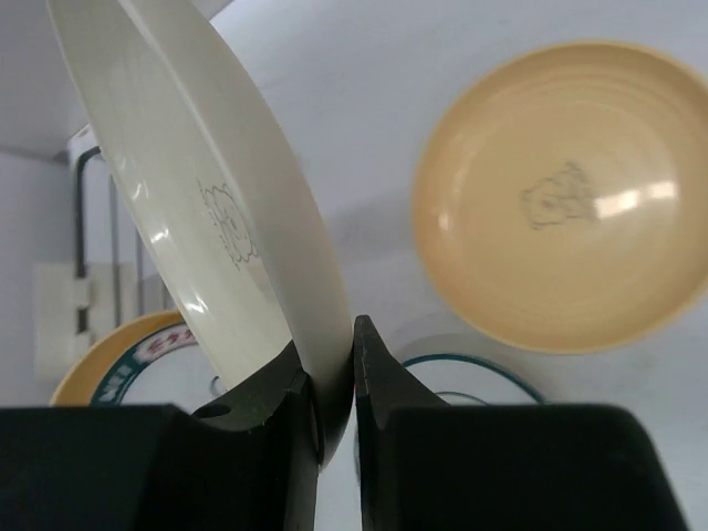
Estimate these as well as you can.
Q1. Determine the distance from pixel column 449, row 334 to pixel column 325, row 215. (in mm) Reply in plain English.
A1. Straight-line distance, pixel column 449, row 334 to pixel column 325, row 215: 163 mm.

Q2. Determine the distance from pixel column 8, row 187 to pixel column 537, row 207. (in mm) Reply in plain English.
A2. Straight-line distance, pixel column 8, row 187 to pixel column 537, row 207: 853 mm.

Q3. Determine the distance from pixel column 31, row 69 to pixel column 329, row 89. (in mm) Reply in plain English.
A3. Straight-line distance, pixel column 31, row 69 to pixel column 329, row 89: 426 mm.

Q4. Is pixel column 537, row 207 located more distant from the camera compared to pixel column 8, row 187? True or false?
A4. false

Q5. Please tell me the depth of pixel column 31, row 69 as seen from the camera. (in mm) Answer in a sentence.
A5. The camera sees pixel column 31, row 69 at a depth of 558 mm.

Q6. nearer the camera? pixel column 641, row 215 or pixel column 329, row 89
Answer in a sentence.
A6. Of pixel column 641, row 215 and pixel column 329, row 89, the one in front from the camera's view is pixel column 641, row 215.

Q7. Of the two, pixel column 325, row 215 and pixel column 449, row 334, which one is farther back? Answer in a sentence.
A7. From the camera's viewpoint, the farther of pixel column 325, row 215 and pixel column 449, row 334 is pixel column 325, row 215.

